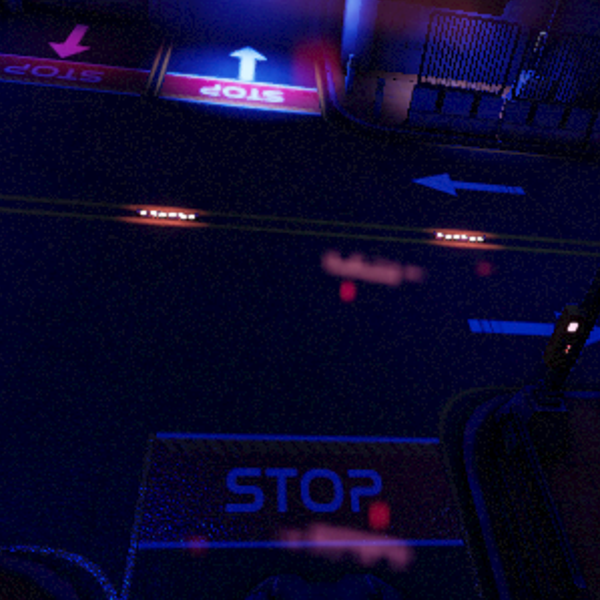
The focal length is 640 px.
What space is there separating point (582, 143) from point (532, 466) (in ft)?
47.1

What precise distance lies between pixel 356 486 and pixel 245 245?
20.0 feet

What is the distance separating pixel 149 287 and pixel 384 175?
7.11 m

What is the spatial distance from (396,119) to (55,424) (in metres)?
13.2

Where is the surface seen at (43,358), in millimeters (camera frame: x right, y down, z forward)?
(-3859, 969, 10183)

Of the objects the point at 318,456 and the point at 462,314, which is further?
the point at 462,314

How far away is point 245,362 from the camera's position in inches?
412

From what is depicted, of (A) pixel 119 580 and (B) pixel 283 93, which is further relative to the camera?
(B) pixel 283 93

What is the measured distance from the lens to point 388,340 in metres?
11.2

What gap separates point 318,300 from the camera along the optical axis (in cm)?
1197

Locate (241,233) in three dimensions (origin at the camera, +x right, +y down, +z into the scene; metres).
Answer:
(-1.11, -1.24, 13.52)

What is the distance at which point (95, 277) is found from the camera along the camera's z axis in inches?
469

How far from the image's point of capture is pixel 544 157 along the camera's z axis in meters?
18.2

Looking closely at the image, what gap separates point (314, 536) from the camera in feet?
26.0

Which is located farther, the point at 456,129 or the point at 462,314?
the point at 456,129

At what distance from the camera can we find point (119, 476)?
850 cm

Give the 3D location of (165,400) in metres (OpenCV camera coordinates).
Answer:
(-1.96, 1.55, 9.66)

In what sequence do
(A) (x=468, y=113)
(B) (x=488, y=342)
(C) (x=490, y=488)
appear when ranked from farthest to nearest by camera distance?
(A) (x=468, y=113) → (B) (x=488, y=342) → (C) (x=490, y=488)

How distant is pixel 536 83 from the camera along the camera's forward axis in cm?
1963

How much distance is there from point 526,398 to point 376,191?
7848mm

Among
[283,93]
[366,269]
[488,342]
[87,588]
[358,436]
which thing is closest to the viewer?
[87,588]

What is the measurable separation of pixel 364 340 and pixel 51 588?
20.3 feet

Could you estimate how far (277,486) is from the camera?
853 centimetres
